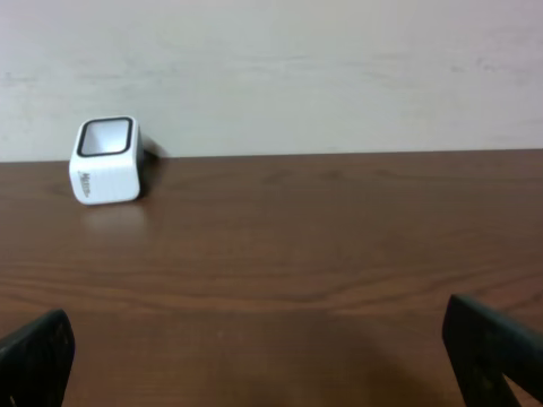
is the spot at pixel column 341, row 34 behind the spot at pixel column 144, row 318 depth-wise
Answer in JSON.
Answer: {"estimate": true}
Can you tell how far the spot at pixel column 332, row 110 is from the camera, in cm? Answer in JSON.
Answer: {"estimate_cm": 55.5}
Give me the range from the camera to the spot at pixel column 161, row 62. Give it in cm. Answer in JSON.
Answer: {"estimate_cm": 52.4}
what is distance of the spot at pixel column 49, row 243 to the camera
Give it in cm. Answer in JSON.
Answer: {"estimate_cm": 40.6}
I'd like the distance from the camera to the spot at pixel column 299, row 147. Give it in cm. Answer in JSON.
Answer: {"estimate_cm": 58.7}
